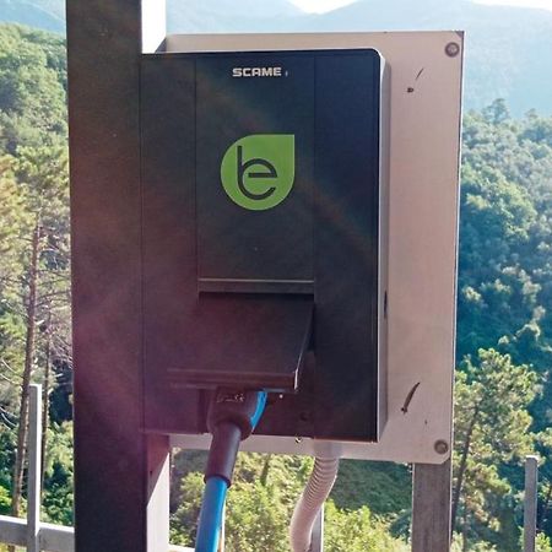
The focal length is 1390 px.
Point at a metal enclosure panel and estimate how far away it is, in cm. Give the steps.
Position in the image: (406, 238)
Endpoints: (388, 36), (410, 459)
Span in pixels = sqrt((410 - 388)**2 + (459 - 36)**2) = 424 px
Physical span ~ 44.2 cm
Distance = focal length * physical span / span in pixels = 1390 * 44.2 / 424 = 144.9 cm
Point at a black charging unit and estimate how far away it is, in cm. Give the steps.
Position in the image: (265, 237)
Endpoints: (258, 53), (272, 432)
Span in pixels = sqrt((272 - 258)**2 + (432 - 53)**2) = 379 px
Physical span ~ 36.8 cm
Distance = focal length * physical span / span in pixels = 1390 * 36.8 / 379 = 135.0 cm
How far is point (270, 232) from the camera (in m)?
1.349
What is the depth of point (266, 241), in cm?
134.9
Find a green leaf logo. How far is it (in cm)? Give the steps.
Position in the image: (259, 169)
Endpoints: (233, 201), (290, 134)
Span in pixels = sqrt((290 - 233)**2 + (201 - 134)**2) = 88 px
Physical span ~ 8.5 cm
Distance = focal length * physical span / span in pixels = 1390 * 8.5 / 88 = 134.3 cm
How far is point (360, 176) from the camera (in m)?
1.331
